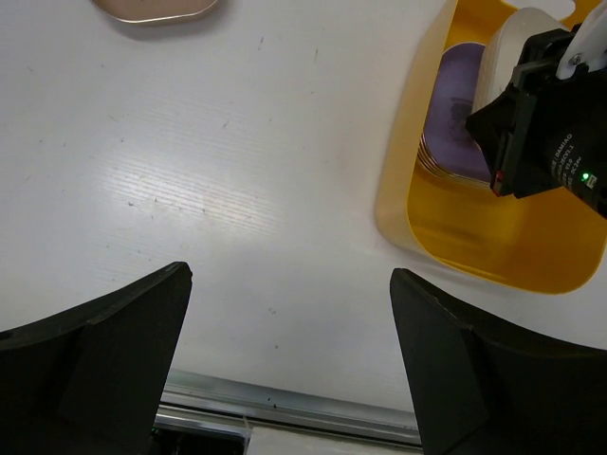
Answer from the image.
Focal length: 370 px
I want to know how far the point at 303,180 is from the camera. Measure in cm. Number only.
42.1
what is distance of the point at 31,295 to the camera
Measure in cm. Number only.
37.5
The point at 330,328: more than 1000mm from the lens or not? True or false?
false
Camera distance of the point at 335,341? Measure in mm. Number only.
423
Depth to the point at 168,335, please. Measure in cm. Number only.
12.9
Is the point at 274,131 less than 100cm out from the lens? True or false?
true
